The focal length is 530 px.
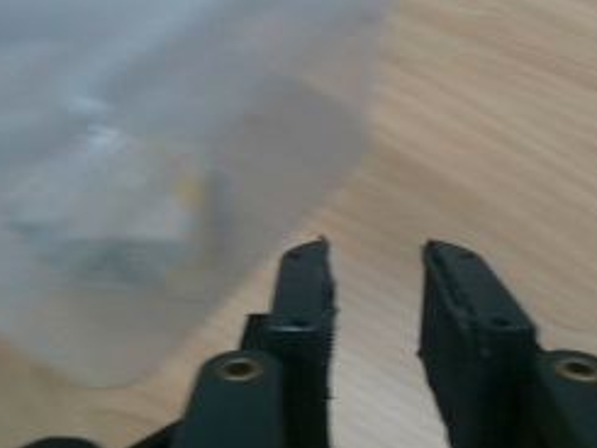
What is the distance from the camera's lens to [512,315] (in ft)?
0.247

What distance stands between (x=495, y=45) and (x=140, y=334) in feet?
0.776

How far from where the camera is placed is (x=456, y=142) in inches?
10.01

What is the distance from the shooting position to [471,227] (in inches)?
8.99

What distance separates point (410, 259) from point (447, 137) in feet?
0.233

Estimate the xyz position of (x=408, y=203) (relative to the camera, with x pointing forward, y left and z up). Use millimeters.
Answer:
(236, -49, 9)

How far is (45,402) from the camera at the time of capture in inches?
7.69

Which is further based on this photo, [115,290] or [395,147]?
[395,147]

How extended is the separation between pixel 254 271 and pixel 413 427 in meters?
0.087

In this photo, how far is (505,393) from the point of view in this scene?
7.3cm

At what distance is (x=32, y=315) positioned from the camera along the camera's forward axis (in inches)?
8.42

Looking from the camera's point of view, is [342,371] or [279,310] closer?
[279,310]

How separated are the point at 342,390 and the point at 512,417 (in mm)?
124

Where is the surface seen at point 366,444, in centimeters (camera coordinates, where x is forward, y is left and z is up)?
(18.3, -2.4, -7.8)

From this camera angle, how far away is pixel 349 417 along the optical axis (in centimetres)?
18.8

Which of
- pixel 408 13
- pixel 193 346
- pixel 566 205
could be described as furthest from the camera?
pixel 408 13

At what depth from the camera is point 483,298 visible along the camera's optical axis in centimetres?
8.1

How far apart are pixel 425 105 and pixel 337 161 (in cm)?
5.8

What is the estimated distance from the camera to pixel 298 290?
0.088 m

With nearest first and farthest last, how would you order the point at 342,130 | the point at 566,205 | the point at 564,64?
the point at 566,205, the point at 342,130, the point at 564,64

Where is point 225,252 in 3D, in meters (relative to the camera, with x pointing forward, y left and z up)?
(0.226, 0.030, -0.012)

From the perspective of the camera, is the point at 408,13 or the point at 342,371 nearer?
the point at 342,371

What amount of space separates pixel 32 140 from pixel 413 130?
181 millimetres
